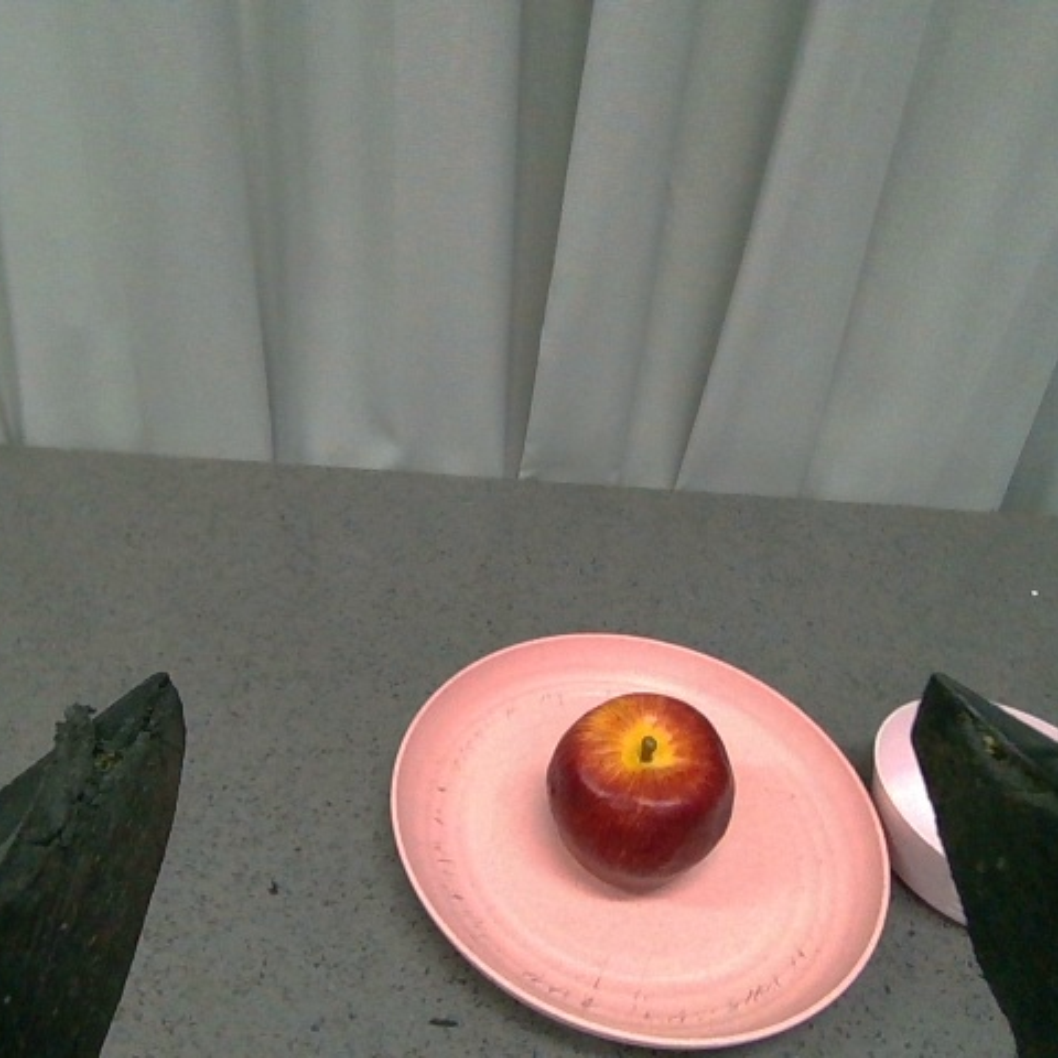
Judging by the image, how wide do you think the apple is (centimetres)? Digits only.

8.0

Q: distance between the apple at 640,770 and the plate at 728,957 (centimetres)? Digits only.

9.0

